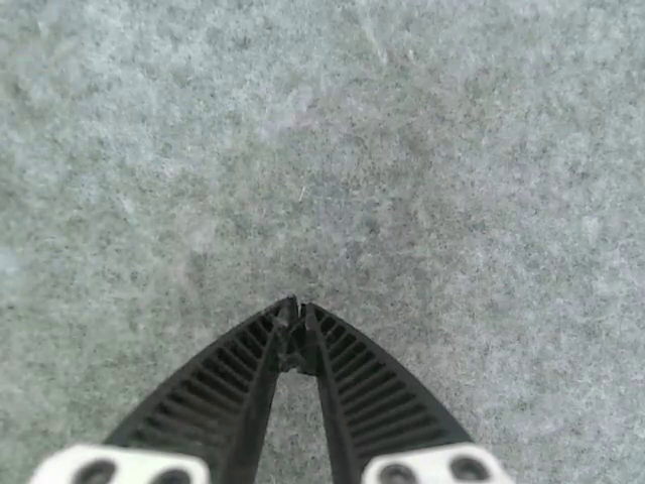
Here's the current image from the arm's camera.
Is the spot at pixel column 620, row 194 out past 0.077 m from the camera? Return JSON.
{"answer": true}

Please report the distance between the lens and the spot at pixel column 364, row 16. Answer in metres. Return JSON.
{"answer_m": 0.17}

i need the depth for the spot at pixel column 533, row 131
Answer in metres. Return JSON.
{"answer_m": 0.18}

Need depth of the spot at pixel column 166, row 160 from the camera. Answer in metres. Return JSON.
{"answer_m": 0.15}

